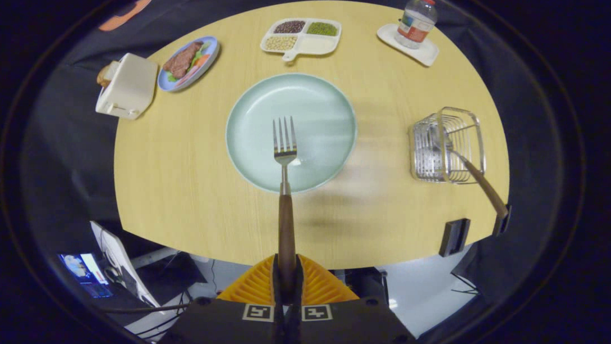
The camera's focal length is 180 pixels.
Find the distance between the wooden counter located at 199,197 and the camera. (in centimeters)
31.3 centimeters
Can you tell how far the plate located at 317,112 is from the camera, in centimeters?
27.8 centimeters
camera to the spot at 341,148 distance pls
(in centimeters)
26.9 centimeters
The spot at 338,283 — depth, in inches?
3.4 inches
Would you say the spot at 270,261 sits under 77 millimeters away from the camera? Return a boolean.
false
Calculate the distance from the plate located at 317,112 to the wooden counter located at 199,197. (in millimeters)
287 millimeters
